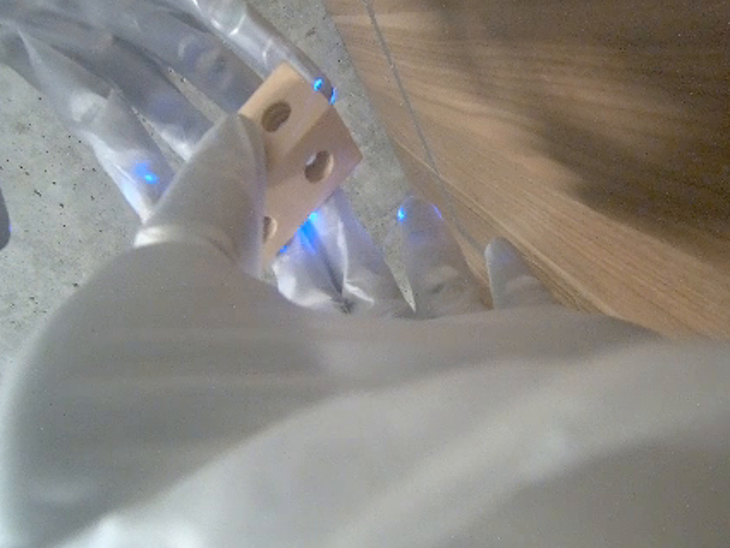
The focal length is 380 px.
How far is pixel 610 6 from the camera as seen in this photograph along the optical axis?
133 mm

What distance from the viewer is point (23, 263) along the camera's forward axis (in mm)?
633

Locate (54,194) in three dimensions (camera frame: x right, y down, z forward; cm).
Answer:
(-47.0, -10.9, 60.2)

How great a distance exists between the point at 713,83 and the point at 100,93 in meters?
0.226

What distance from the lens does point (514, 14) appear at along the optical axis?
18.5cm

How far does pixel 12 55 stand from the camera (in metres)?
0.167

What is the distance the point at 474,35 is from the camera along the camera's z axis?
228 mm

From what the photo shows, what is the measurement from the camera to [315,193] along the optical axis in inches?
5.52

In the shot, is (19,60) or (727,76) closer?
(727,76)

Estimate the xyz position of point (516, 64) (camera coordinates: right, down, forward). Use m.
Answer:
(0.081, -0.102, 0.205)

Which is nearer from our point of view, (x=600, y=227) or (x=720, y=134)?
(x=720, y=134)

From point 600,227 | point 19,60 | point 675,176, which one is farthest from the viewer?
point 600,227

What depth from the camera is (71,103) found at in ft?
0.556

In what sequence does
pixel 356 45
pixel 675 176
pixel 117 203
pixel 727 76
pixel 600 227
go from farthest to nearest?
pixel 117 203, pixel 356 45, pixel 600 227, pixel 675 176, pixel 727 76

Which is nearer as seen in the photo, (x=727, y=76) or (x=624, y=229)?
(x=727, y=76)

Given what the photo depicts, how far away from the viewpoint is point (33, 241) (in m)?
0.623

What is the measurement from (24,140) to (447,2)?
620 mm

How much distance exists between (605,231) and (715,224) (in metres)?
0.069

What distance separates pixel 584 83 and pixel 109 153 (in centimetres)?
20.6

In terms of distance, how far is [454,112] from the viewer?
1.066 ft

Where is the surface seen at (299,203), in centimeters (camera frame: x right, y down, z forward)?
(-2.3, -2.3, 13.9)

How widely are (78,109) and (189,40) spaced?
55 mm
